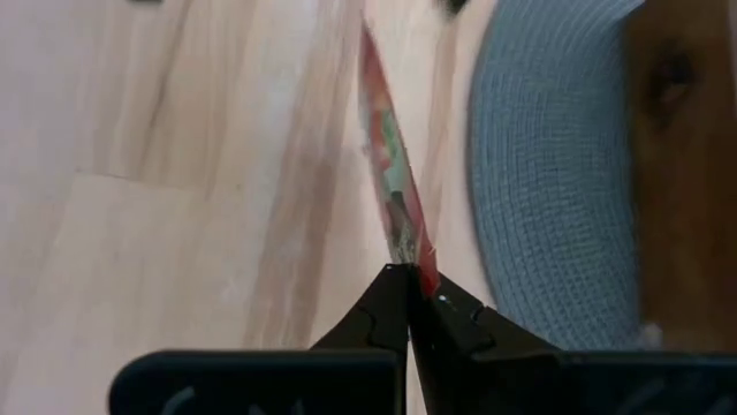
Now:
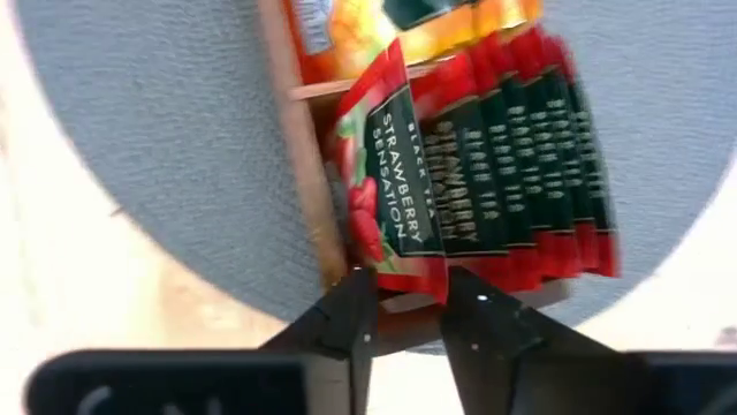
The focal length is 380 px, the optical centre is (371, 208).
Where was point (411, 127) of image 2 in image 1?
moved
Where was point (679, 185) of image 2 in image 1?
out of view
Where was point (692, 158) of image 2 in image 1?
out of view
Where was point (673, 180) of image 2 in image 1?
out of view
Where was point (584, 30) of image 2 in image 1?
out of view
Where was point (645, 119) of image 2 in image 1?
out of view
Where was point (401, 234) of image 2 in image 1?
moved
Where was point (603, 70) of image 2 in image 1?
out of view
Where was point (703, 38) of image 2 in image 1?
out of view
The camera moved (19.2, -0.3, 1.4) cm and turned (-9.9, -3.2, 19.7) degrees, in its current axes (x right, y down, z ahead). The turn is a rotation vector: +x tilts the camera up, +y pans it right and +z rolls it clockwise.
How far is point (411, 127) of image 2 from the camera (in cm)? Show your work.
Match in image 1: it moved, so can't triangulate
Depth ≈ 8.9 cm
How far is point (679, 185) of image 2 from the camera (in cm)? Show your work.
Match in image 1: out of view, so can't triangulate
Depth ≈ 18.6 cm
